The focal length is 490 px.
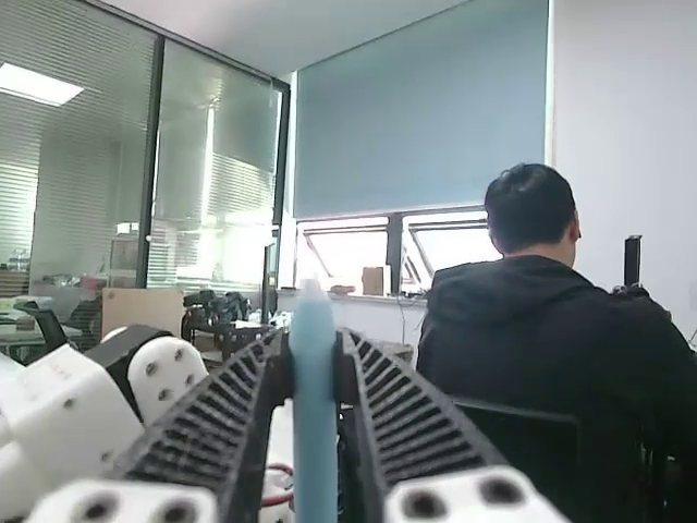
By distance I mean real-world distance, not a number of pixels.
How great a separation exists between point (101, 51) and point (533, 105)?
2537 mm

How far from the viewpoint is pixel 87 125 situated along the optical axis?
9.690ft

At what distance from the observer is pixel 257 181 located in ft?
12.26

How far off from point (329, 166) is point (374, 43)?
34.10 inches

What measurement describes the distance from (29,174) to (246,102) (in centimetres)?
155.8

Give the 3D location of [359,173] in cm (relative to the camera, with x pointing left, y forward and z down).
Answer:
(-11.7, 334.7, -56.5)

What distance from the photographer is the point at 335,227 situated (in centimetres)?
350.2

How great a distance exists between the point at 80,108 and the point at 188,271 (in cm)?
118.5

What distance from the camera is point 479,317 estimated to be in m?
0.87

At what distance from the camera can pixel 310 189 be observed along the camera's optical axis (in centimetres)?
362.8

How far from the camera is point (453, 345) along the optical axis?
899mm

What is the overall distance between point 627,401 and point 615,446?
0.219ft

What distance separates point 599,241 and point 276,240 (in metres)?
2.26

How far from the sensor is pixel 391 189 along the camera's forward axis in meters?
3.17

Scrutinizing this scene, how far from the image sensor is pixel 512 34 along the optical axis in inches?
105.38

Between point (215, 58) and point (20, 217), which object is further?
point (215, 58)

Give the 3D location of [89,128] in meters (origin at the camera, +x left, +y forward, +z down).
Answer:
(1.510, 2.962, -0.770)

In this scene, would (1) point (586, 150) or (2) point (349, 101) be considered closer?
(1) point (586, 150)

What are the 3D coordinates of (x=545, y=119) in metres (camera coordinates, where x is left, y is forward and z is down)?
(-1.040, 2.547, -0.707)

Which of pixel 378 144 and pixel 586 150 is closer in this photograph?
pixel 586 150

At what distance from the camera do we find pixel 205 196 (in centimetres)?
347.0
